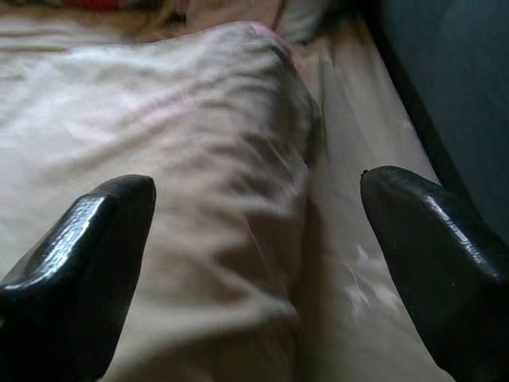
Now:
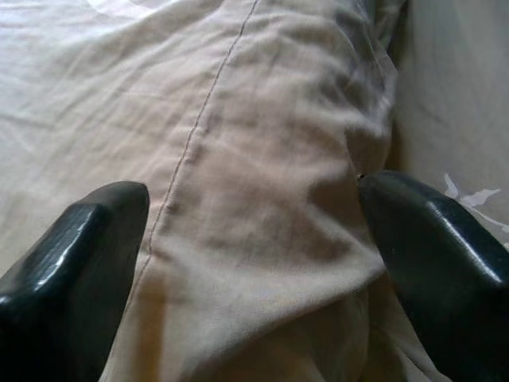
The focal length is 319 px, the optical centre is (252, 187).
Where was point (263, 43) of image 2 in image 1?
[190, 155]
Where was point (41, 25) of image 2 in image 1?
[31, 148]
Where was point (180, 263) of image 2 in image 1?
hidden
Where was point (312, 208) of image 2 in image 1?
[217, 265]
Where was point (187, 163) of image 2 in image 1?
hidden
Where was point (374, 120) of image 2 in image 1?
[280, 205]
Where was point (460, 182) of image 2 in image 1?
[369, 250]
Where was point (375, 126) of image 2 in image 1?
[280, 210]
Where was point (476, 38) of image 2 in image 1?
[374, 140]
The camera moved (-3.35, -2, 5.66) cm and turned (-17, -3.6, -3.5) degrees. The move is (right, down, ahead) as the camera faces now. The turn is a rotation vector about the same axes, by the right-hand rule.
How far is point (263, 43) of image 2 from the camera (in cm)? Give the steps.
In image 1: (190, 155)
Lens distortion: small
Without the rotation = (190, 155) rotated by (17, 3.6, 3.5) degrees = (212, 51)
Parallax in x = 212 - 263 = -51 px
Pixels from centre = 212 - 252 = -40 px
Depth = (focal length * move right - pixels from centre * move ahead) / parallax = (319 * (-3.35) - (-40) * 5.66) / (-51) = (-1068.65 - (-226.4)) / (-51) = -842.25 / (-51) = 16.5 cm
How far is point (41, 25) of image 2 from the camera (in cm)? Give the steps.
In image 1: (31, 148)
Lens distortion: small
Without the rotation = (31, 148) rotated by (17, 3.6, 3.5) degrees = (47, 35)
Parallax in y = 35 - 25 = 10 px
Pixels from centre = 35 - 187 = -152 px
Depth = (focal length * move down - pixels from centre * move ahead) / parallax = (319 * (-2) - (-152) * 5.66) / 10 = (-638 - (-860.32)) / 10 = 222.32 / 10 = 22.2 cm
